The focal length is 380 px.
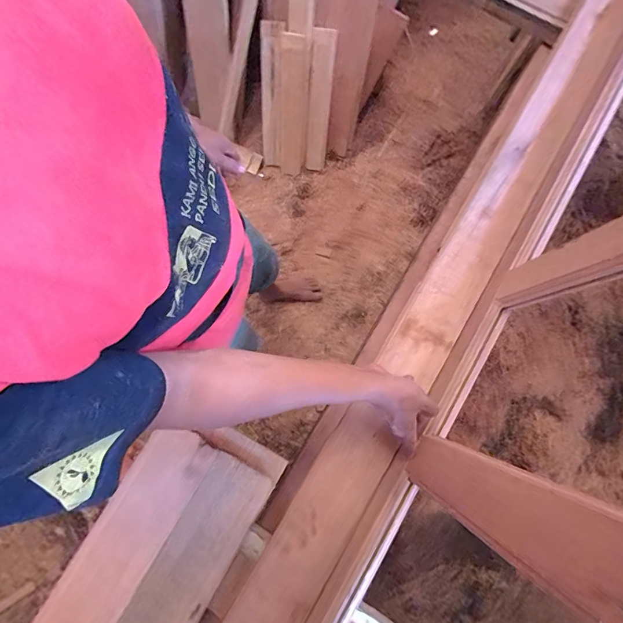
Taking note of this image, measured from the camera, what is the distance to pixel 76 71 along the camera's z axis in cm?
20.5

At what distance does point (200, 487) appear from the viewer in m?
0.623

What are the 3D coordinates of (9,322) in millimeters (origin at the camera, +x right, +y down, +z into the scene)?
(-146, 5, 184)

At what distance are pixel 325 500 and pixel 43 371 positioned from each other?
53.1cm

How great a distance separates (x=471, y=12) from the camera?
5.640 ft

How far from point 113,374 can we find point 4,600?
181.6 cm

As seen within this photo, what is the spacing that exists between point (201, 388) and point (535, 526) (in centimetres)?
31.1

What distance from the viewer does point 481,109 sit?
1.683 m

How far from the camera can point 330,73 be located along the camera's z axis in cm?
134.5

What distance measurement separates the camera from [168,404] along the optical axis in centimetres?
38.0

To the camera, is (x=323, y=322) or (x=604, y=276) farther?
(x=323, y=322)

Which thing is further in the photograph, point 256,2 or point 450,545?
point 256,2

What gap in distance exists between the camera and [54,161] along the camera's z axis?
188 millimetres

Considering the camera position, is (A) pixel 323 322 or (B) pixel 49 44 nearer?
(B) pixel 49 44

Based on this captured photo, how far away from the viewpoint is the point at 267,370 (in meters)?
0.427

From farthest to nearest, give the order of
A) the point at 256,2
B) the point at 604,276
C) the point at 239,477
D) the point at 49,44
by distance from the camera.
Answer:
the point at 256,2 > the point at 239,477 > the point at 604,276 > the point at 49,44

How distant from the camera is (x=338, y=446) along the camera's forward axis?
25.71 inches

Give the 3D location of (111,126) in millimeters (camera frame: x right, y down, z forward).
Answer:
(-121, -112, 230)

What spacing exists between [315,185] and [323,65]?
0.426 meters

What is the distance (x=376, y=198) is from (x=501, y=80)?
0.768 meters

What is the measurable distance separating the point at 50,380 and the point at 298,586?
53.3cm

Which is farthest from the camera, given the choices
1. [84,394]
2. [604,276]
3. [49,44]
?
[604,276]

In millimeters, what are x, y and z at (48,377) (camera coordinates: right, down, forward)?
(-151, 38, 219)
